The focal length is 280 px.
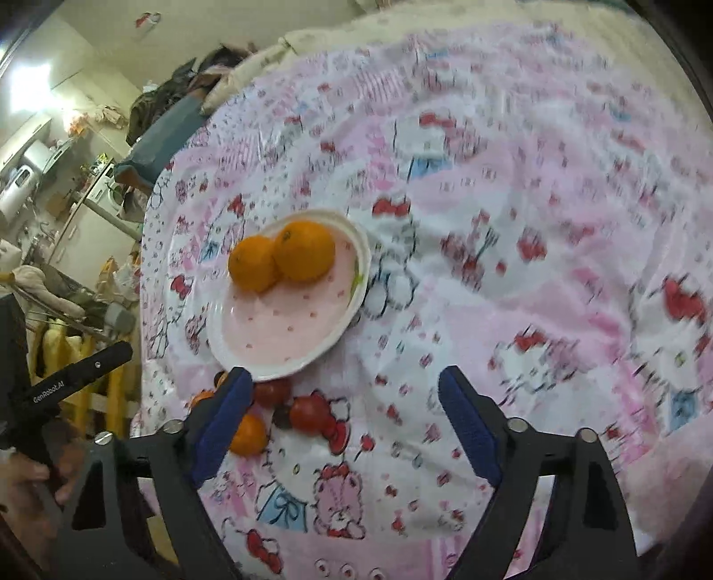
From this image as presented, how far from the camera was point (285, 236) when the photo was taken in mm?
258

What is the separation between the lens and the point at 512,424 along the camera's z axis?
0.066 meters

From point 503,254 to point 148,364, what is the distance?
1.525 ft

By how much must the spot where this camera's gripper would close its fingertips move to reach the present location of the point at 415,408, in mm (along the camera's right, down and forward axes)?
(46, 38, 41)

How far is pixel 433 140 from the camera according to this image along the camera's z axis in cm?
28.0

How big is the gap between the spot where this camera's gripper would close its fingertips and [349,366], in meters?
0.087

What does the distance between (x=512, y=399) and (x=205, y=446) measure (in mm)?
169

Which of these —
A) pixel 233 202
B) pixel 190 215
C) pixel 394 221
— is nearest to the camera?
pixel 394 221

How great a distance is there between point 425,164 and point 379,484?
0.304m

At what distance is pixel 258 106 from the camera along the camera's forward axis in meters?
0.540

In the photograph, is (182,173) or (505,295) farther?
(182,173)

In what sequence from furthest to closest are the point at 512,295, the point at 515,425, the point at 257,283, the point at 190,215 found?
1. the point at 190,215
2. the point at 257,283
3. the point at 512,295
4. the point at 515,425

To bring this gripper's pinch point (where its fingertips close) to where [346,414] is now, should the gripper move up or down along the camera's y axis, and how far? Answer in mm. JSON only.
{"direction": "down", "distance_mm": 55}

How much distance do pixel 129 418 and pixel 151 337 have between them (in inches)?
50.64

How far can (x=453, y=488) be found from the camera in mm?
131

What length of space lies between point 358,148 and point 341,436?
347 mm

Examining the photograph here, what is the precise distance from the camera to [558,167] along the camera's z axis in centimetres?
18.4

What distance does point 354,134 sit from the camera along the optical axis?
1.173ft

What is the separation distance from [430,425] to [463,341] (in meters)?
0.064

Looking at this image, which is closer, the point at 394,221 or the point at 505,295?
the point at 505,295

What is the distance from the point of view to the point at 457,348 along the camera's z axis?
0.591 ft

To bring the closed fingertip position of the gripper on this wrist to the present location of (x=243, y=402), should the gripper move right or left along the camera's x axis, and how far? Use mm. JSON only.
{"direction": "left", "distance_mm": 41}

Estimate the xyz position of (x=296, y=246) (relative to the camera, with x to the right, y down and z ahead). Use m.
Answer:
(-0.047, -0.048, 0.252)

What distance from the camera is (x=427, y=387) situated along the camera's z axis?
0.172 meters

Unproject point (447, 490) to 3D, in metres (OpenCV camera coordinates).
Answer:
(0.063, 0.120, 0.132)

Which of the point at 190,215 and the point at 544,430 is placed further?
the point at 190,215

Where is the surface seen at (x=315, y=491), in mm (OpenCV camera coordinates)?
(-24, 152, 176)
